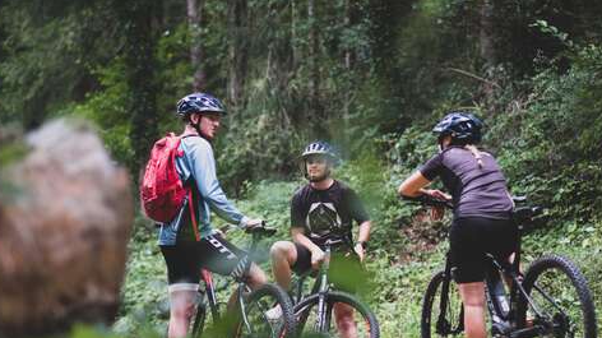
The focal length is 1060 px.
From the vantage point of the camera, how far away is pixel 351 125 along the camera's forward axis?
17727 mm

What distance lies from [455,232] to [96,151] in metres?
4.12

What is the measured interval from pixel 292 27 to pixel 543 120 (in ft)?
25.8

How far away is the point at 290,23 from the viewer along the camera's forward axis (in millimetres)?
20669

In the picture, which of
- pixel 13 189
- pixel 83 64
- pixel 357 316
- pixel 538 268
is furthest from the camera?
pixel 83 64

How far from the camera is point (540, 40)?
50.8 feet

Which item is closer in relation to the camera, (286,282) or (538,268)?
(538,268)

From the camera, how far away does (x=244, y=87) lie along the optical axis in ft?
70.0

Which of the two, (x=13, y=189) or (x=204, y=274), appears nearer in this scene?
(x=13, y=189)

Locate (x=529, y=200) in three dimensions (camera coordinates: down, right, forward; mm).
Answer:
(379, 2718, 12670)

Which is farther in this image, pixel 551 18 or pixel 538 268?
pixel 551 18

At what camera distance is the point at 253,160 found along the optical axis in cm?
2004

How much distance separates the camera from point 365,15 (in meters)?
18.0

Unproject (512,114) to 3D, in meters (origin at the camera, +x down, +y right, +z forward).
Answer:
(-0.72, 2.77, 14.03)

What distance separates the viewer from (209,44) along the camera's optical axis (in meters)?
21.7

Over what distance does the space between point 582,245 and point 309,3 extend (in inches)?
403

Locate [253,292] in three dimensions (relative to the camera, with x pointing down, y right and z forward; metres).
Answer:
(0.83, -0.32, 7.15)

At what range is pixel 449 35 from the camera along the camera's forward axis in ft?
54.7

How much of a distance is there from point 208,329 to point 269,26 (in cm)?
1809

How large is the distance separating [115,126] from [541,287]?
1653 cm

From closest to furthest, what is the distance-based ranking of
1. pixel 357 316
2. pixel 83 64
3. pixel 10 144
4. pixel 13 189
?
pixel 13 189
pixel 10 144
pixel 357 316
pixel 83 64

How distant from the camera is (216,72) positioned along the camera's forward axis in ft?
75.1

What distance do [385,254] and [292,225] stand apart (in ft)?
18.7
